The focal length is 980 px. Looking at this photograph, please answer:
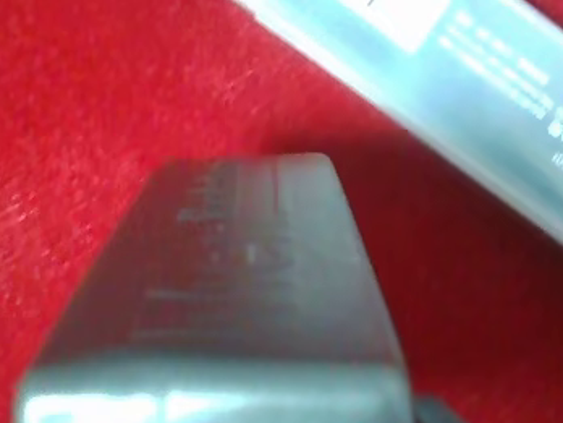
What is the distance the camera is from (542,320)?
0.638 ft

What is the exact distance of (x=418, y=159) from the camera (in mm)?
192

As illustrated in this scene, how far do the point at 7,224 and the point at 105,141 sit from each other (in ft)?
0.080

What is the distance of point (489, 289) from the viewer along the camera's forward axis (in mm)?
193

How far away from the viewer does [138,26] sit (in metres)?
0.188

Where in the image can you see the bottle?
(219, 371)

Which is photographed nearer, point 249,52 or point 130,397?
point 130,397

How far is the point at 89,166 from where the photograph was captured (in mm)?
187

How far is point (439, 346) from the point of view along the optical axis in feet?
0.630

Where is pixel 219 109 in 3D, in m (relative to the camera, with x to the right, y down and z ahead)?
(-0.012, -0.020, 0.189)

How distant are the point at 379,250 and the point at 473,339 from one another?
25 mm

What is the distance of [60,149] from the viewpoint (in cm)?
18.6

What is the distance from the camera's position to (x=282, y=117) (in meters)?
0.190

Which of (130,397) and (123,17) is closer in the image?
(130,397)

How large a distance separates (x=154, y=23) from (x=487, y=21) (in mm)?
63

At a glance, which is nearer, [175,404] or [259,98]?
[175,404]

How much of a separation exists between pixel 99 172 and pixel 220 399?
4.42 inches

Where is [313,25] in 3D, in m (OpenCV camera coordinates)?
(0.006, -0.034, 0.182)
